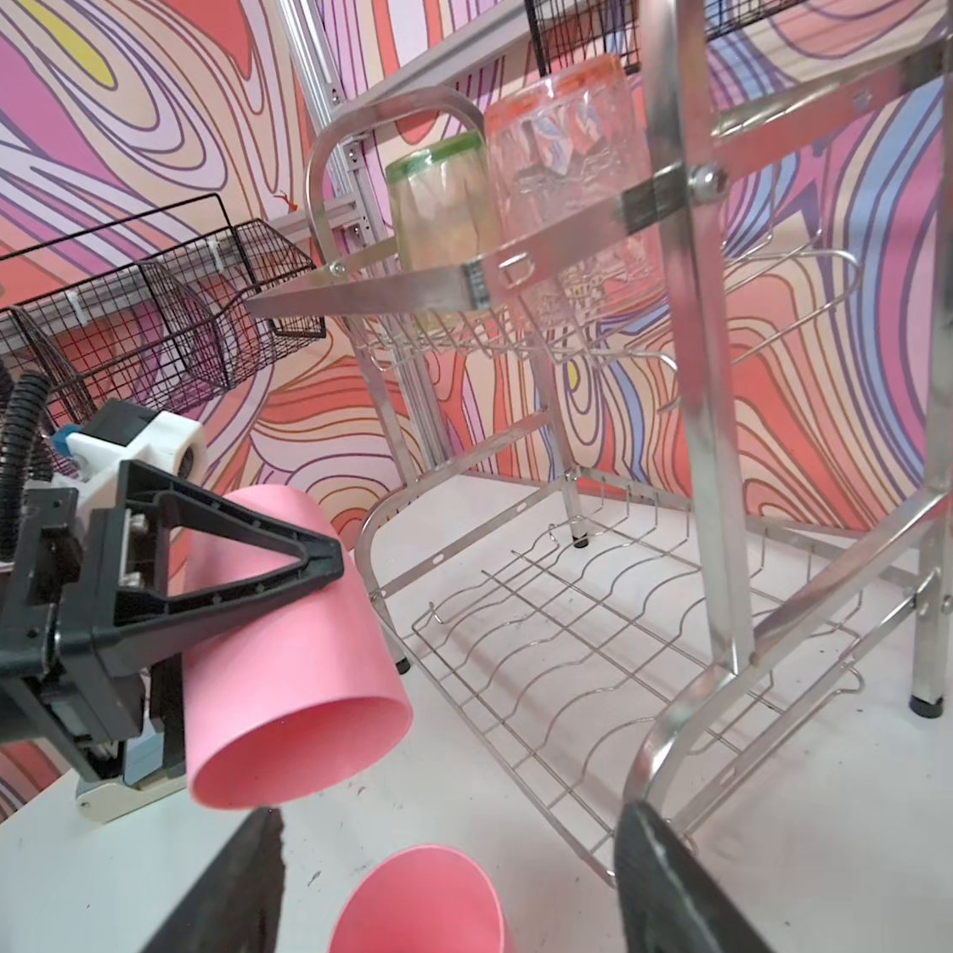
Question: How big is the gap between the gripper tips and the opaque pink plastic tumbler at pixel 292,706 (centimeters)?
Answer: Right now, the opaque pink plastic tumbler at pixel 292,706 is 9.2 centimeters from the gripper tips.

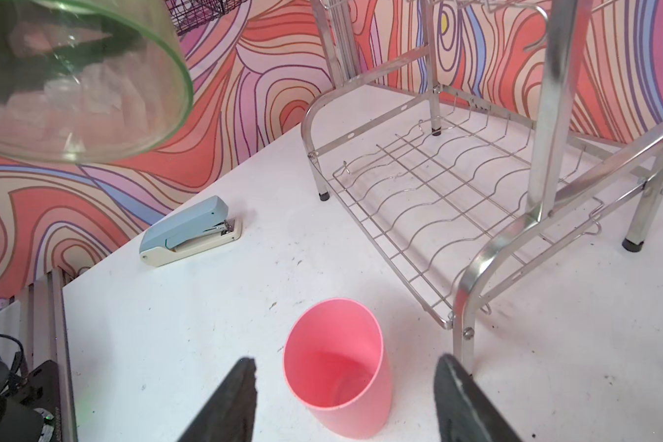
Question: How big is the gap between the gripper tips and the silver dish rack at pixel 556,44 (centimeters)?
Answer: Right now, the silver dish rack at pixel 556,44 is 16.8 centimeters from the gripper tips.

